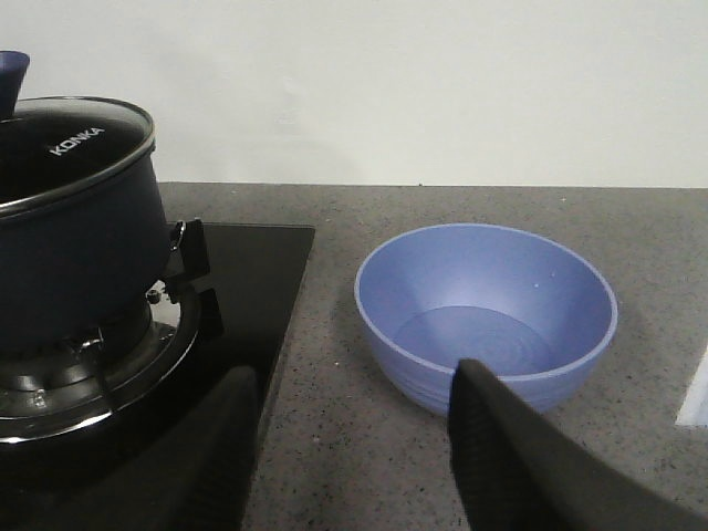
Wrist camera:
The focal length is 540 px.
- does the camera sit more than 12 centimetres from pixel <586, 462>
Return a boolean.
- False
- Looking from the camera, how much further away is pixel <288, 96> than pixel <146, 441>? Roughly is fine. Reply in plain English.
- Something like 24 centimetres.
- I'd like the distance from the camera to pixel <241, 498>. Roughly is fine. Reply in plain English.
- Depth: 10 centimetres.
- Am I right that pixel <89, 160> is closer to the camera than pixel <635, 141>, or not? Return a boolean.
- True
